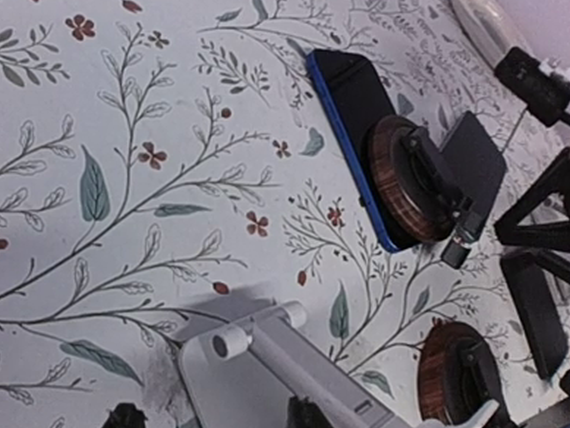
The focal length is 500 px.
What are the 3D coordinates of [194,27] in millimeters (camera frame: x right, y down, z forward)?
(-53, -111, 278)

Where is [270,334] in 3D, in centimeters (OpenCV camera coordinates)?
(-0.5, 4.7, 19.2)

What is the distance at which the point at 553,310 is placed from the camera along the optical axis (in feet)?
1.38

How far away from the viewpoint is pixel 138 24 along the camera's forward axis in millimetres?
252

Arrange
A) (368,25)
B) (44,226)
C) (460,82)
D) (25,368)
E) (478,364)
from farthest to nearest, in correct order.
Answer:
(460,82) → (368,25) → (478,364) → (44,226) → (25,368)

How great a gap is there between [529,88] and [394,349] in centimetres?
17.9

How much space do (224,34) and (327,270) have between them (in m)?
0.15

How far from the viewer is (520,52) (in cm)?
29.4

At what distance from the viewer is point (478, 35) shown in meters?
0.58

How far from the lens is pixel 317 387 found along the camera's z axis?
17.4cm

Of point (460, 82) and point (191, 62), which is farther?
point (460, 82)

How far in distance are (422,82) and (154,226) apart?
1.043 ft

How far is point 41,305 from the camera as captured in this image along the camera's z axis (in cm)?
16.8

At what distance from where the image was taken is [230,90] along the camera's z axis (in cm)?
27.6

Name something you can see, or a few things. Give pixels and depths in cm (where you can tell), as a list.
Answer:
- bench (242, 419): 19.8 cm
- white stand (301, 389)

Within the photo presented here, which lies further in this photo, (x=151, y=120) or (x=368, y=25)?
(x=368, y=25)

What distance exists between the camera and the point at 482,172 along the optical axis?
42.1 centimetres

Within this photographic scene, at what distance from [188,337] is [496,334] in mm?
256
